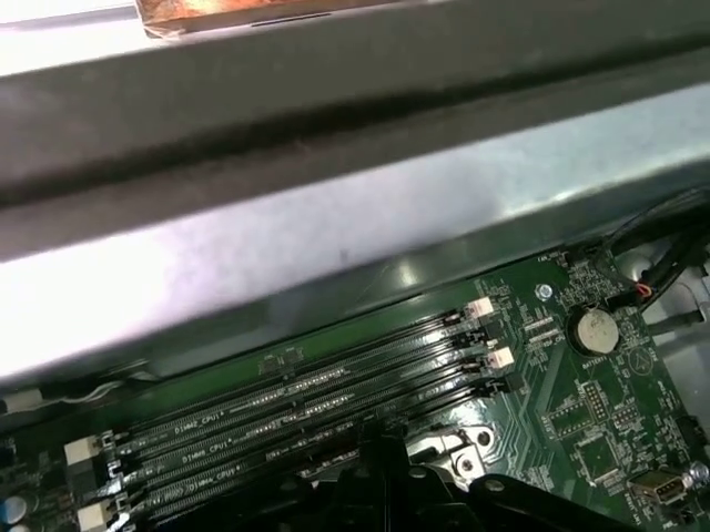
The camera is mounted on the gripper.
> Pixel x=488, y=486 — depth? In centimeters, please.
8.7 centimeters.
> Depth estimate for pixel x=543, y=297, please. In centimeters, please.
19.7 centimeters.
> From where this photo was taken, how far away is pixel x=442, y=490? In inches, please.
3.5 inches.
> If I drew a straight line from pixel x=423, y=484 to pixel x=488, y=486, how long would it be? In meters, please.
0.013 meters.
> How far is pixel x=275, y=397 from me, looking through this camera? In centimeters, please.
16.8 centimeters.
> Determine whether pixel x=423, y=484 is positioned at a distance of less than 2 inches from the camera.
No.
